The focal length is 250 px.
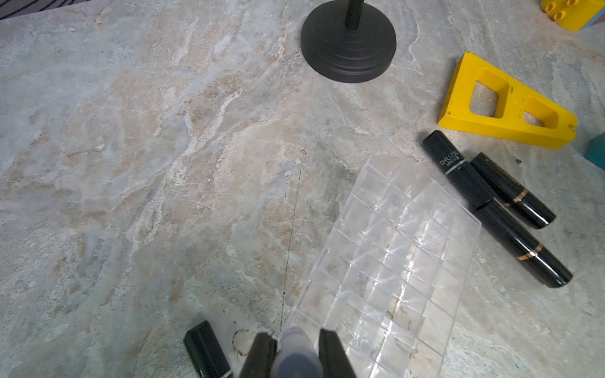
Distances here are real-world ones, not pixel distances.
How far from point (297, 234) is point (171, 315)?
11.6cm

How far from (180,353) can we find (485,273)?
0.26 metres

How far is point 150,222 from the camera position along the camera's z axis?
212mm

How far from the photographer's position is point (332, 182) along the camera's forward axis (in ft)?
0.78

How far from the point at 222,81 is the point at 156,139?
92mm

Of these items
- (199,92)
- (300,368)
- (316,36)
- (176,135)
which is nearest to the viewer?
(300,368)

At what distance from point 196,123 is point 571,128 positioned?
380 mm

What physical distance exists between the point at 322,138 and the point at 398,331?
0.570 feet

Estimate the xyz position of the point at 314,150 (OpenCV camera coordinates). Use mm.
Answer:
(11, -36, 250)

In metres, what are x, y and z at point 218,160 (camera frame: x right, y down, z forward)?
(-0.082, -0.026, 0.240)

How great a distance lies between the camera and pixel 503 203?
23.6 cm

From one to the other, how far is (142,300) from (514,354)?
29.4cm

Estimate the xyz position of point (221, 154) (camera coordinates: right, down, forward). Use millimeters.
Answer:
(-80, -31, 242)

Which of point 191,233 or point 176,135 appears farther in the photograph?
point 176,135

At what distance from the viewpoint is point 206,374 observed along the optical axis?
0.522ft

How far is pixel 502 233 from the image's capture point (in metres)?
0.22

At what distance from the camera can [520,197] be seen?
226 mm

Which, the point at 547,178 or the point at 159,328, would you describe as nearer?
the point at 159,328

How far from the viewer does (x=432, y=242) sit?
0.22 meters

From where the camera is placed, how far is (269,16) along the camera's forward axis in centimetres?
32.1

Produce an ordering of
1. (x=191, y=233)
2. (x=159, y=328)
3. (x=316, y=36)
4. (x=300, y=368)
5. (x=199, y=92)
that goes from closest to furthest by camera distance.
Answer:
(x=300, y=368) < (x=159, y=328) < (x=191, y=233) < (x=199, y=92) < (x=316, y=36)

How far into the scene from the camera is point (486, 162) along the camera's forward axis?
0.773 feet
